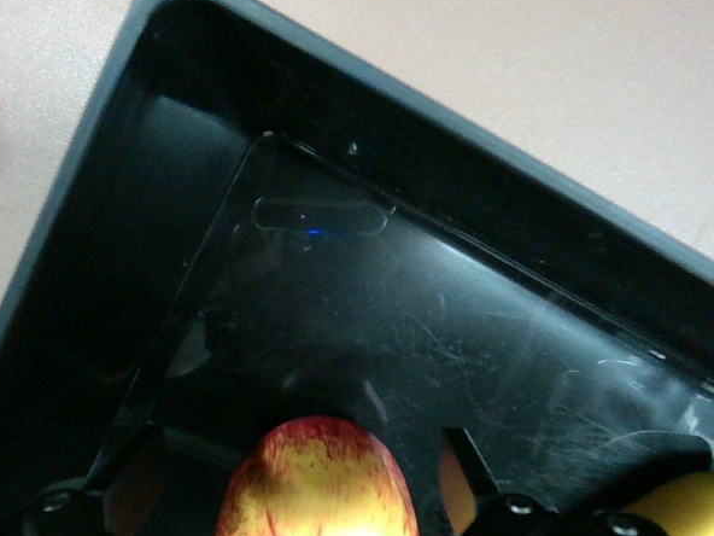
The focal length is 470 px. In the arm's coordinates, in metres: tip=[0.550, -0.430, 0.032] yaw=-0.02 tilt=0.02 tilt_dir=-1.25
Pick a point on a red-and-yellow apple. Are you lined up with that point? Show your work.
Red-and-yellow apple: pixel (316, 495)
Where the gripper would land: (302, 453)
Offset right in the image ≈ 0.006 m
Offset up in the image ≈ 0.004 m
Image right, in the arm's axes = (cos(yaw), sin(yaw)) = (cos(-0.02), sin(-0.02)) = (1.000, -0.020)
Image up, in the arm's axes = (-sin(yaw), cos(yaw)) = (0.020, 1.000)
Move = offset right × image right + offset up × image up = 0.006 × (1.000, -0.020) + 0.004 × (0.020, 1.000) = (0.006, 0.004) m
New position = tip + move = (0.550, -0.430) + (0.006, 0.004) = (0.556, -0.426) m
Length of the move = √(0.006² + 0.004²) = 0.007 m
Lined up (within 0.02 m)? 0.007 < 0.02, so yes
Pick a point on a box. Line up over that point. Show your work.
Box: pixel (87, 236)
Where the gripper would land: (302, 453)
Offset right in the image ≈ -0.042 m
Offset up in the image ≈ 0.078 m
Image right, in the arm's axes = (cos(yaw), sin(yaw)) = (cos(-0.02), sin(-0.02)) = (1.000, -0.020)
Image up, in the arm's axes = (-sin(yaw), cos(yaw)) = (0.020, 1.000)
Move = offset right × image right + offset up × image up = -0.042 × (1.000, -0.020) + 0.078 × (0.020, 1.000) = (-0.040, 0.079) m
New position = tip + move = (0.550, -0.430) + (-0.040, 0.079) = (0.510, -0.351) m
Length of the move = √((-0.040)² + 0.079²) = 0.089 m
Lined up to begin with (within 0.02 m)? 0.089 ≥ 0.02, so no
